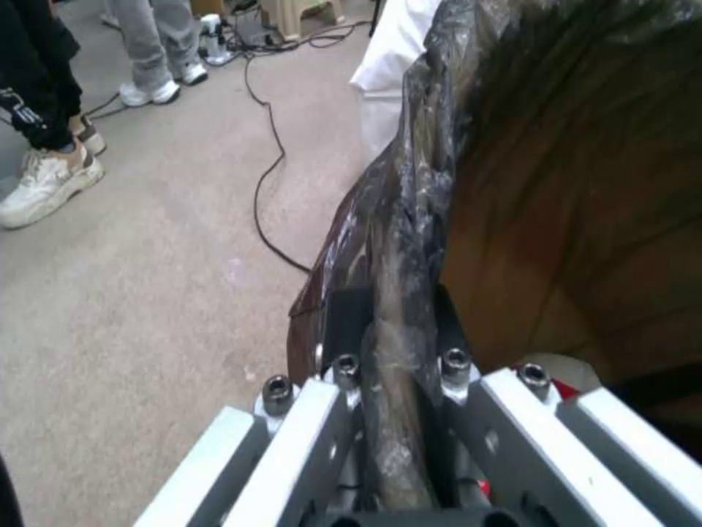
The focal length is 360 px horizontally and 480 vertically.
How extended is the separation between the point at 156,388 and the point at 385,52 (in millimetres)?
686

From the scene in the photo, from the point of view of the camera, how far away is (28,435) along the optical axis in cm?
62.3

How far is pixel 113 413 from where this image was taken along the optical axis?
0.638 m

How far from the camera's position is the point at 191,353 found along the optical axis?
0.702 meters

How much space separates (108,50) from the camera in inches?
82.56

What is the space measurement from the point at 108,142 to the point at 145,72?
11.68 inches

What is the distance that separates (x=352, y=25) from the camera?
74.36 inches

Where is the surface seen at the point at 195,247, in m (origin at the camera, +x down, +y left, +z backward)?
(-0.033, 0.393, -0.908)

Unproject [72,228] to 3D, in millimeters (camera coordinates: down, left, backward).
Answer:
(-78, 793, -1014)

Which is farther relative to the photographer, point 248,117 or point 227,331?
point 248,117

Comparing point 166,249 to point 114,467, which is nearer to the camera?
point 114,467

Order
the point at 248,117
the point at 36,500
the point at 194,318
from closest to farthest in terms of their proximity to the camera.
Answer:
the point at 36,500 → the point at 194,318 → the point at 248,117

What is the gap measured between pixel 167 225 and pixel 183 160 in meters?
0.283

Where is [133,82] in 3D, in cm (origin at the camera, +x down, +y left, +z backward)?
(-60.9, 97.0, -159.0)

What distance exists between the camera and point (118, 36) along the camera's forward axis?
7.372ft

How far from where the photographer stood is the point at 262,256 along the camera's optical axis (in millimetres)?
857

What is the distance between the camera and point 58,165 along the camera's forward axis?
108.1 cm

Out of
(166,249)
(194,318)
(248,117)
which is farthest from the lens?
(248,117)

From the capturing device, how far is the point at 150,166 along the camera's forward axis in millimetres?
1192

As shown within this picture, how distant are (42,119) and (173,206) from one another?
427mm

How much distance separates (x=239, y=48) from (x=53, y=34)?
88.2 cm

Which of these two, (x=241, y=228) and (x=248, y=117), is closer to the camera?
(x=241, y=228)

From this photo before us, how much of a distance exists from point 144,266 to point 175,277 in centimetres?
10.1
